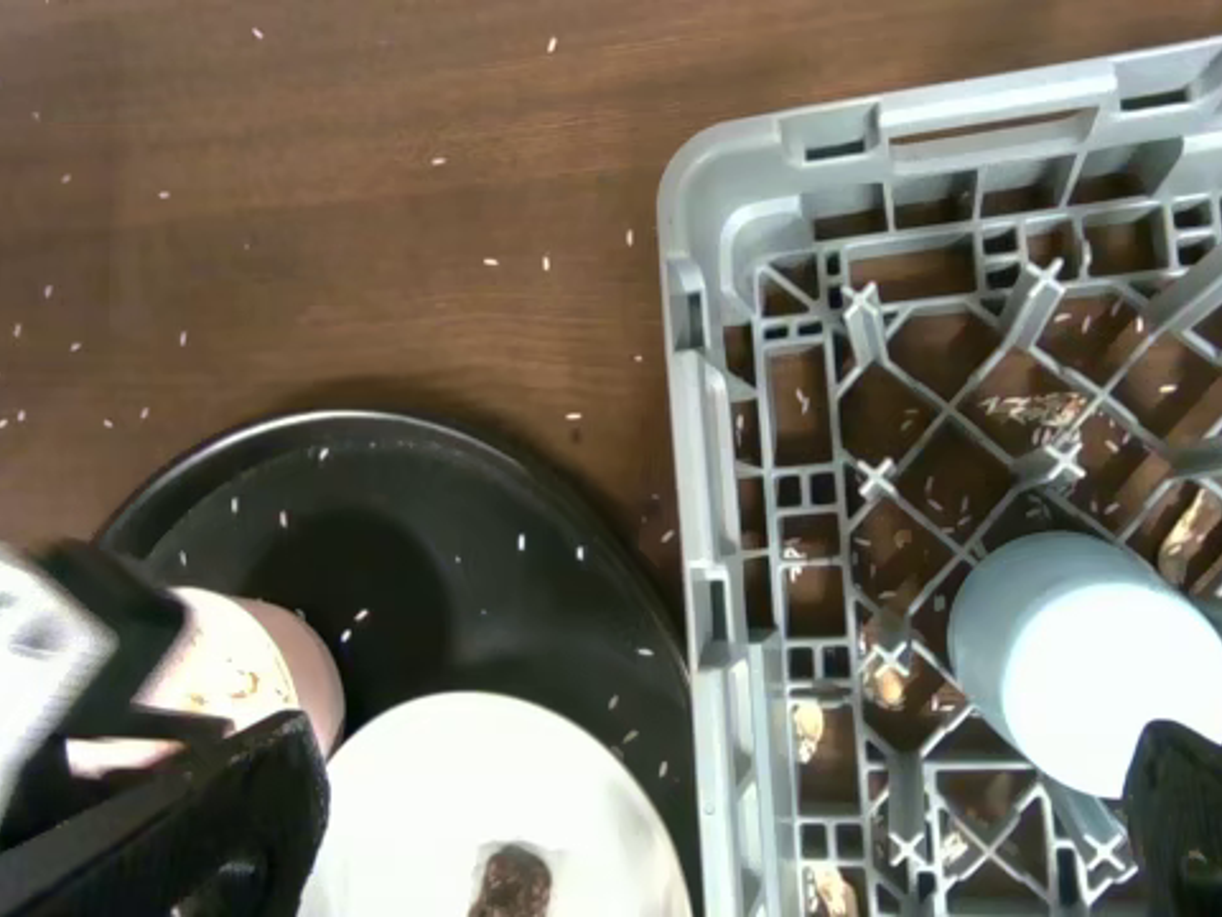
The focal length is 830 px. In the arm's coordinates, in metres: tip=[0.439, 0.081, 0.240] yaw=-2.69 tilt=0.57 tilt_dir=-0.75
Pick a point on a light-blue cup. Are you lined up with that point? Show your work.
Light-blue cup: pixel (1090, 658)
Spot straight below the gripper: (850, 606)
Error right in the picture ~ 0.068 m
Error up in the picture ~ -0.004 m
Picture right, in the arm's axes = (cos(yaw), sin(yaw)) = (cos(-2.69), sin(-2.69)) = (-0.900, -0.436)
Picture up, in the arm's axes = (-sin(yaw), cos(yaw)) = (0.436, -0.900)
Move = error right * picture right + error up * picture up = 0.068 * (-0.900, -0.436) + (-0.004) * (0.436, -0.900) = (-0.063, -0.026) m
New position = tip + move = (0.439, 0.081) + (-0.063, -0.026) = (0.376, 0.055) m
Length of the move = sqrt((-0.063)**2 + (-0.026)**2) = 0.068 m
Lined up (within 0.02 m)? 0.068 >= 0.02, so no
